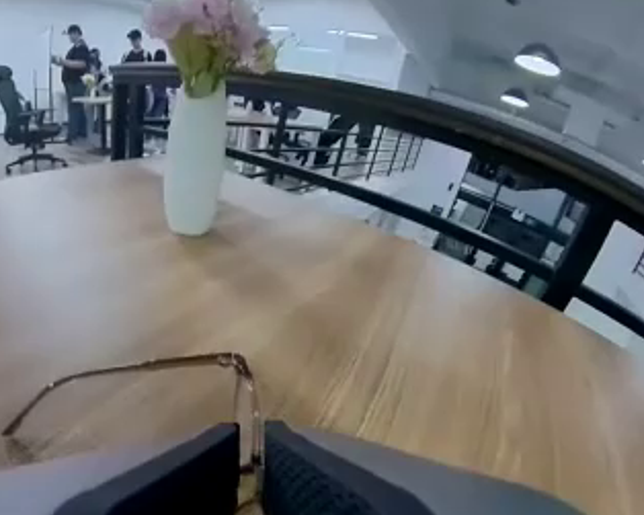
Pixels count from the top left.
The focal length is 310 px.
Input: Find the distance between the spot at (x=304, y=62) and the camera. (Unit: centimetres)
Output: 450.3
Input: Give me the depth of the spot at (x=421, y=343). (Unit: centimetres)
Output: 31.3
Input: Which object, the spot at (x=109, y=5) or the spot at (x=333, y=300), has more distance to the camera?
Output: spot at (x=109, y=5)
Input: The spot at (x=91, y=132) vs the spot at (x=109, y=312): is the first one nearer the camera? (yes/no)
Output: No.
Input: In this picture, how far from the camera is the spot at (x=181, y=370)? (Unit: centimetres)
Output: 19.9
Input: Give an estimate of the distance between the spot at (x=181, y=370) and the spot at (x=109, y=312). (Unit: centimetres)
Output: 9.0
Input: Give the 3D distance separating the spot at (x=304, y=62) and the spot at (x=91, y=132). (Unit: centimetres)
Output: 339.5
